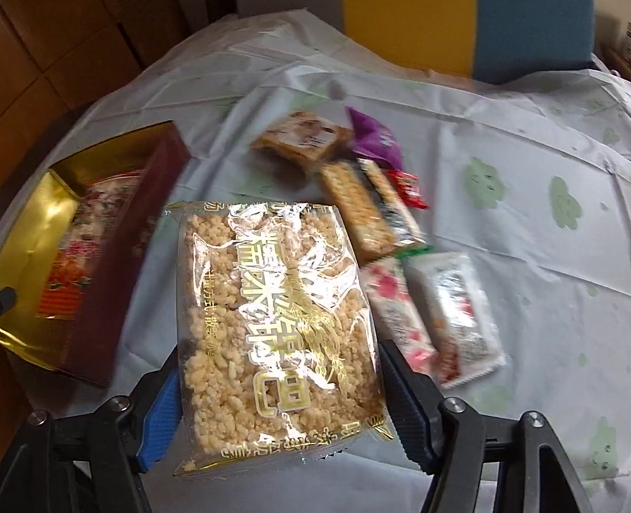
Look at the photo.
Is distance camera to the white tablecloth at (539,262) smaller than 400 mm?
Answer: Yes
Which is nearest the camera out of the white packet at (460,311) and the purple packet at (374,138)?
Answer: That's the white packet.
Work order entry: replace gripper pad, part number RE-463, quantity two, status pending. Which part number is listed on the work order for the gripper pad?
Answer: The part number listed is RE-463.
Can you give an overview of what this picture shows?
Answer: A black gripper with blue pads is at a clear-wrapped block of puffed grain printed with gold characters. Behind it, several small wrapped snacks lie on a pale cloth with green cartoon shapes. An open box with a shiny gold interior sits on the left with a packet inside.
Assess if the floral packet at (396,306) is at a larger distance from the camera than the small red candy at (409,188).
Answer: No
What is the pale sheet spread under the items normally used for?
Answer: Covering and protecting a surface
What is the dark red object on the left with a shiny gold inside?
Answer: An open box
